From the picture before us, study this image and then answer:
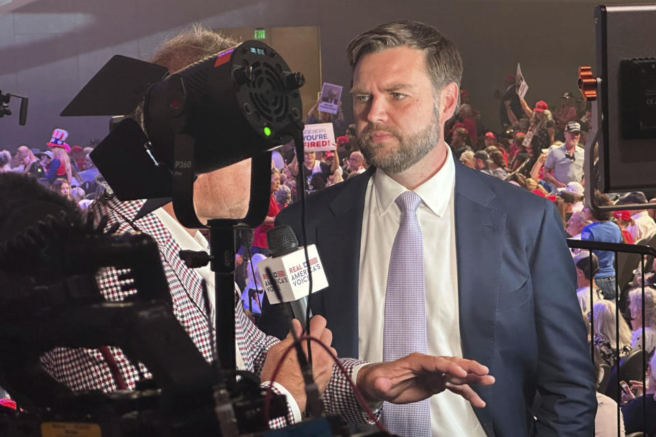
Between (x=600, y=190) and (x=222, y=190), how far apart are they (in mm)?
841

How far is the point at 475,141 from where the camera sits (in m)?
10.7

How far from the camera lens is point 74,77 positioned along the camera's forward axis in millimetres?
12211

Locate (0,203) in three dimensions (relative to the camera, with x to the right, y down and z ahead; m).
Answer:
(-0.34, -0.02, 0.75)

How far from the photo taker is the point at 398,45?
92.0 inches

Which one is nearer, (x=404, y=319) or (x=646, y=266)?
(x=404, y=319)

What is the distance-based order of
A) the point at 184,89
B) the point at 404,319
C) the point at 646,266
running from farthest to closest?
the point at 646,266
the point at 404,319
the point at 184,89

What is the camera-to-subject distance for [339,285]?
2.23 metres

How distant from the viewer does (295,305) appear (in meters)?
1.73

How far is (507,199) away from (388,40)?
64 cm

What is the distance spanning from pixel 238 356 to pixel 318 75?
35.7 ft

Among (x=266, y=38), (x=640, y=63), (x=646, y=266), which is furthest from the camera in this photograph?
(x=266, y=38)

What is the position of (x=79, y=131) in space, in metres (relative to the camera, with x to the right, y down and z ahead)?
(-4.09, -1.43, 11.85)

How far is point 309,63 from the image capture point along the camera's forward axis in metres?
12.0

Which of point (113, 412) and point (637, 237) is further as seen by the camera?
point (637, 237)

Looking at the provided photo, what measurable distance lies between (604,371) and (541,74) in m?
8.56

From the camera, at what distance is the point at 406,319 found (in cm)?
209

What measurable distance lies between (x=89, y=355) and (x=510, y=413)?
1.51 metres

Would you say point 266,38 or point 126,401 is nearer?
point 126,401

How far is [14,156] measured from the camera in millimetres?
11016

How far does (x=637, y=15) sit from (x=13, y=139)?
11.9m

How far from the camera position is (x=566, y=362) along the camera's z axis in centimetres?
212

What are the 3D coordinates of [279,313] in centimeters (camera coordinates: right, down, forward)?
(-15, 30, 225)
